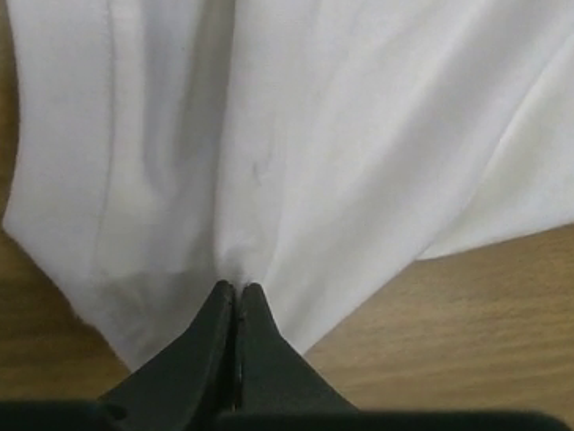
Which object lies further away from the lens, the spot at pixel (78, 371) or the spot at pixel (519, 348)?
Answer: spot at pixel (519, 348)
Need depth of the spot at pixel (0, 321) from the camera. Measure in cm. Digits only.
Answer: 14.8
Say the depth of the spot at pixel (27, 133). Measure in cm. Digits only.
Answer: 14.0
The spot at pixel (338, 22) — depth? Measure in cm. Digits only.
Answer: 16.7
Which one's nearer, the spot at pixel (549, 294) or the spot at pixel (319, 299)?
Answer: spot at pixel (319, 299)
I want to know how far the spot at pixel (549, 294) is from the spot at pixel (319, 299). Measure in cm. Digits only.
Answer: 9.5
